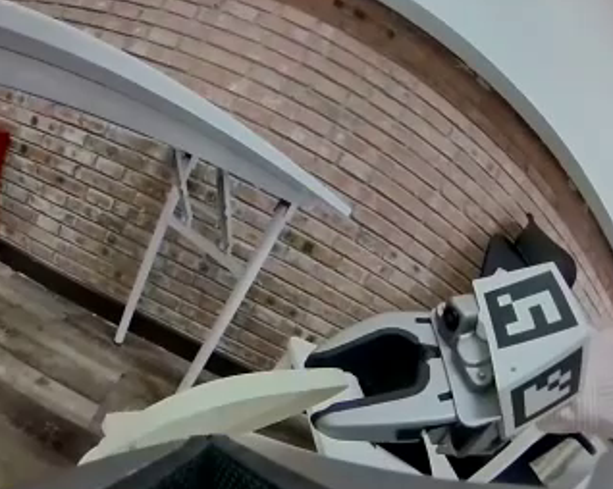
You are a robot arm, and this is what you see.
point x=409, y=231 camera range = 1060 mm
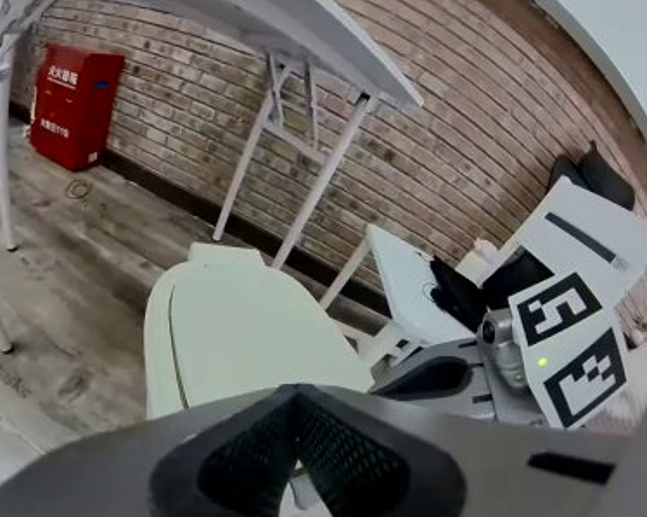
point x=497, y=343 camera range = 171 mm
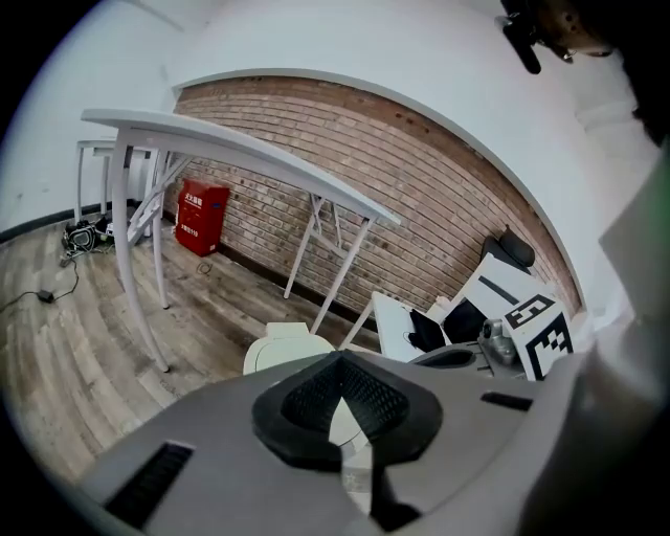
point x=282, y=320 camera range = 884 mm
